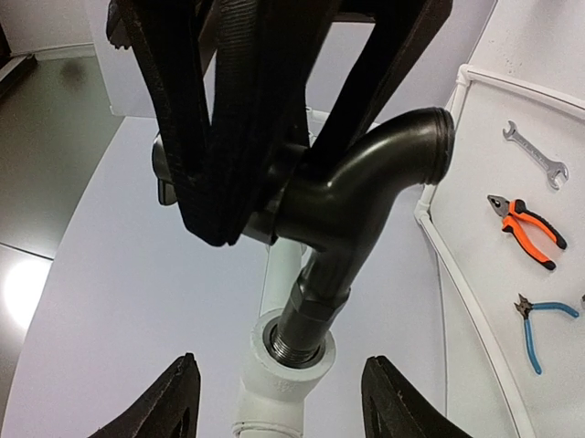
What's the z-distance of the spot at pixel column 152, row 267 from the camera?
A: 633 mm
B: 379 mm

A

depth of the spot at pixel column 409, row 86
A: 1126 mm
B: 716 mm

B

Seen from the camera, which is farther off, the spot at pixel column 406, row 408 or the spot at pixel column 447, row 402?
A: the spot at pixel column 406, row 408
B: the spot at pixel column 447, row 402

B

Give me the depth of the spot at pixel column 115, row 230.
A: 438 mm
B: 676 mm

B

